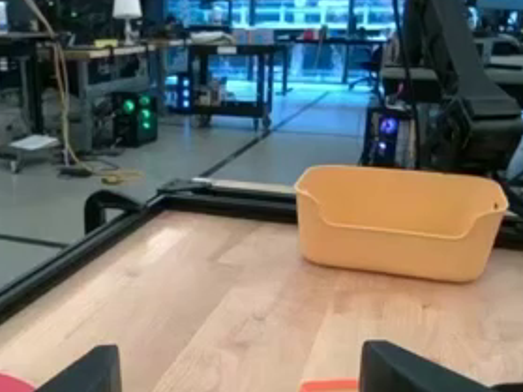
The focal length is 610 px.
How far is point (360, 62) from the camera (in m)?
4.847
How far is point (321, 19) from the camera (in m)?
4.803
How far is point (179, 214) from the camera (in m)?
0.799
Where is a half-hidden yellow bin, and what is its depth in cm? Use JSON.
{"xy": [407, 211], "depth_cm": 69.4}
